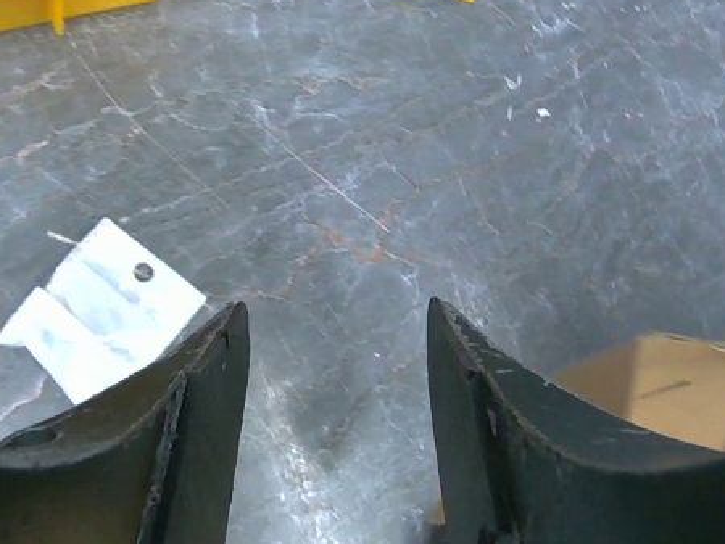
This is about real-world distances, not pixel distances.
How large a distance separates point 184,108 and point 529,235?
18.3cm

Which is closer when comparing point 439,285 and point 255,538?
point 255,538

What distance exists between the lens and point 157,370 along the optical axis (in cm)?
10.2

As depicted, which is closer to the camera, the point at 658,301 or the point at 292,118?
the point at 292,118

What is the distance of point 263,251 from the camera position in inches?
10.59

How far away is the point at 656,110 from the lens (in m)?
0.39

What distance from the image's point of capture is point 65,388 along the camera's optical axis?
0.23 m

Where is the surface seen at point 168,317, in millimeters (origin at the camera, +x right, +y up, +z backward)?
(-77, -18, -248)

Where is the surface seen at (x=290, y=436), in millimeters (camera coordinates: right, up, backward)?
(-30, -68, -263)

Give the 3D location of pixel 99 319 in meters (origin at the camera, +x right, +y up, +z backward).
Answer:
(-0.099, -0.018, -0.236)

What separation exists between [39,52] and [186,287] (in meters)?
0.11

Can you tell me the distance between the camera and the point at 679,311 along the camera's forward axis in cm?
36.7

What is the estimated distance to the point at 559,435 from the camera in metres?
0.08

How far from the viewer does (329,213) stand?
28.4cm

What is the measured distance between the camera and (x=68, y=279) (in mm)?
232

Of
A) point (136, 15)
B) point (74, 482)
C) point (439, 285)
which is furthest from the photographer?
point (439, 285)

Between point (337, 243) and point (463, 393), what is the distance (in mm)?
192

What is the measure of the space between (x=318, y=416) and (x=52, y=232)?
0.13 m

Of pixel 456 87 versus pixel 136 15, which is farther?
pixel 456 87

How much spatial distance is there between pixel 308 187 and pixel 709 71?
0.30 metres

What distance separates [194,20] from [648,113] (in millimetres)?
272

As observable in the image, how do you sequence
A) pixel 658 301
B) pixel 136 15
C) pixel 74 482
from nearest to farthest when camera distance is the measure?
pixel 74 482 < pixel 136 15 < pixel 658 301

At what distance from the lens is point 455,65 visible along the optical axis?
0.33 metres
